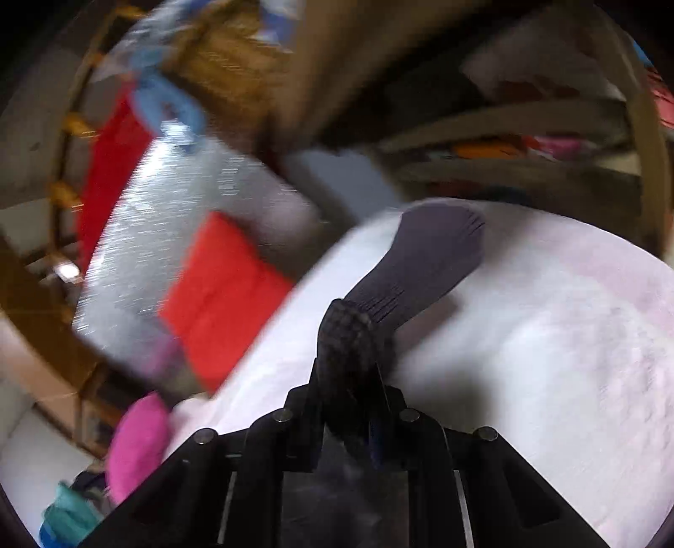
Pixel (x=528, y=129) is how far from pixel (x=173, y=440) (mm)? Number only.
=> 937
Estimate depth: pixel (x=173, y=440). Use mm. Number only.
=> 469
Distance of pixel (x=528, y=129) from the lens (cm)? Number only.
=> 23.7
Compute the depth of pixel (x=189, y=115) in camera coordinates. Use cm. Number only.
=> 27.2
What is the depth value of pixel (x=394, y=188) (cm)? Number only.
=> 79.9
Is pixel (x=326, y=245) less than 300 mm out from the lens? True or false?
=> False.
